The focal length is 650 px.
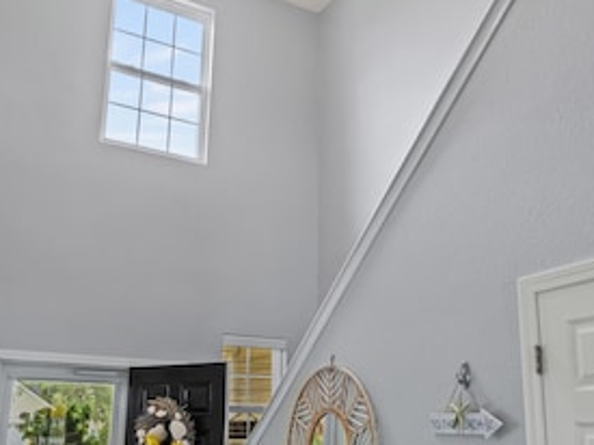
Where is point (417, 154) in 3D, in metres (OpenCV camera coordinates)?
(0.51, -0.27, 2.73)

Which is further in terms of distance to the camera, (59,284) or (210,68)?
(210,68)

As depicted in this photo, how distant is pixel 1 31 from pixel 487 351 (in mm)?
4758

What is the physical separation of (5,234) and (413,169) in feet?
11.3

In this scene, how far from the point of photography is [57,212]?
5.16 meters

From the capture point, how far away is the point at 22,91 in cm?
533

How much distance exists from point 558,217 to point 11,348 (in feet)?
13.1

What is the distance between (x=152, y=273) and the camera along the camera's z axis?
17.6 feet

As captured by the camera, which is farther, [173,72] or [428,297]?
[173,72]

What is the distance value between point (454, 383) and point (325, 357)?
2.92 feet

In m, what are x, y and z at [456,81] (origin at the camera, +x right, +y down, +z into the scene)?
(0.63, -0.54, 2.59)

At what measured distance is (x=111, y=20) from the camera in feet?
19.6

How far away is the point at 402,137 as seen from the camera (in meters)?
5.38

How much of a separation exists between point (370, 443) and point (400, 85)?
3603mm

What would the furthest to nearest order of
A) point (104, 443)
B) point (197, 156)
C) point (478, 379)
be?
point (197, 156), point (104, 443), point (478, 379)

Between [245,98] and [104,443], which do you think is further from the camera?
[245,98]

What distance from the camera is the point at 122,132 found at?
5782 millimetres

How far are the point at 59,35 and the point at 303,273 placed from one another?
2917mm

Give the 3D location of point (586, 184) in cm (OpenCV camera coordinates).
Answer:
(92, -11, 205)

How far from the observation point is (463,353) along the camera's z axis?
235 cm

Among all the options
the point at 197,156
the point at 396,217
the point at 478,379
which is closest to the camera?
the point at 478,379

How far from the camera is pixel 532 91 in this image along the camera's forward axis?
2.30 metres

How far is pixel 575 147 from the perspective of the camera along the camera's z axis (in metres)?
2.11
